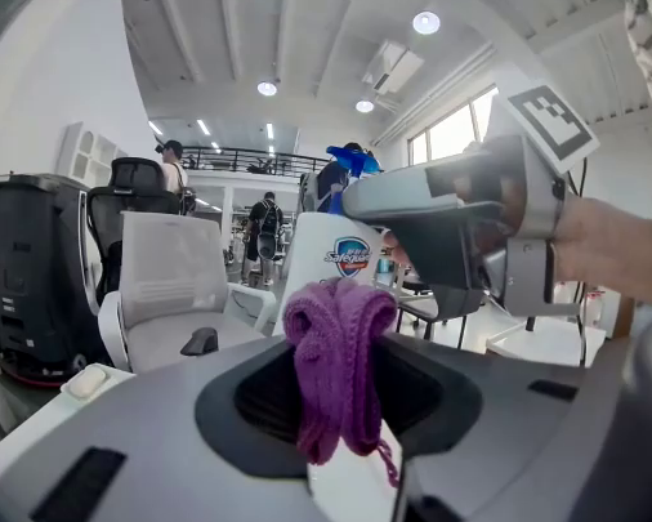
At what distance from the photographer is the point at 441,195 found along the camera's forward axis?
97mm

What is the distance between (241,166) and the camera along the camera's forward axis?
5337mm

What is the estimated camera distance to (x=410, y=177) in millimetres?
103

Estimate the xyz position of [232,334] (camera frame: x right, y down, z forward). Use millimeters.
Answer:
(-357, 288, 702)

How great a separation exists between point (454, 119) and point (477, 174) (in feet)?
18.603

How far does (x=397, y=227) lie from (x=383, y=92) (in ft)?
18.465

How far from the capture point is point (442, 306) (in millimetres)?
977

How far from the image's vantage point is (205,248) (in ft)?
2.763

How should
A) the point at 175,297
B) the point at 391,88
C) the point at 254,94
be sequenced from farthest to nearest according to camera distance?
the point at 254,94 > the point at 391,88 > the point at 175,297

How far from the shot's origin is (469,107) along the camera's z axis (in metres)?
2.928

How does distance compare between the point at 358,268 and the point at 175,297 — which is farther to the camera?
the point at 175,297

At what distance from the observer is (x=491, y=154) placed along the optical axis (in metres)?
0.081

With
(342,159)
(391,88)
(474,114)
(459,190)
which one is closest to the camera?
(459,190)

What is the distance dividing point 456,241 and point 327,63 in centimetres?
624.4

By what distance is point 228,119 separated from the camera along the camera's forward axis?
16.198 ft

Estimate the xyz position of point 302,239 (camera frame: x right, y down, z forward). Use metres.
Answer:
(-0.018, -0.016, 0.142)

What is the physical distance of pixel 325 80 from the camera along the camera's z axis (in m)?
4.289

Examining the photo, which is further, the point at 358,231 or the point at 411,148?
the point at 411,148

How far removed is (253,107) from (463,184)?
23.175ft

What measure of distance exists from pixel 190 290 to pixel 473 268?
98.1cm

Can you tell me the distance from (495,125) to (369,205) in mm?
105

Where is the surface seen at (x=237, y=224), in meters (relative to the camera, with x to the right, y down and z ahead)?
(-2.581, -1.015, 5.348)
